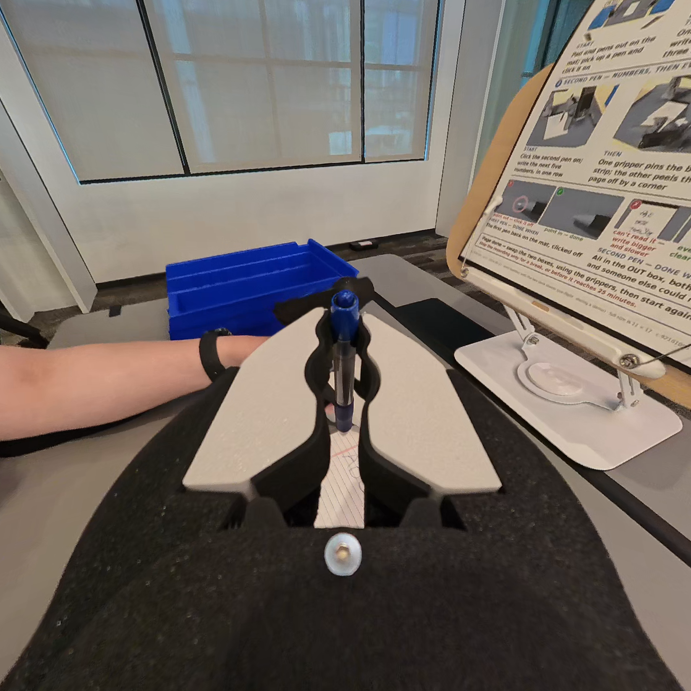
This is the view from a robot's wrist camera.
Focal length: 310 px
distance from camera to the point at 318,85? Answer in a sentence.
The point at 318,85 has a depth from the camera of 2.46 m.
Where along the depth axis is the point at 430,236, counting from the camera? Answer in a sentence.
The range from the camera to the point at 430,236 is 3.51 m.
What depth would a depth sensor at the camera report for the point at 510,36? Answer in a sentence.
The image puts the point at 510,36 at a depth of 2.54 m.
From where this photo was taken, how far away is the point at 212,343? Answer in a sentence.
In camera coordinates, the point at 212,343 has a depth of 0.36 m.
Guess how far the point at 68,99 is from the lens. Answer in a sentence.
Relative to the camera, the point at 68,99 sits at a depth of 1.93 m.
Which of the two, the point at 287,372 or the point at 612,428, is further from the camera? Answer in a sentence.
Between the point at 287,372 and the point at 612,428, the object deeper in the scene is the point at 612,428.
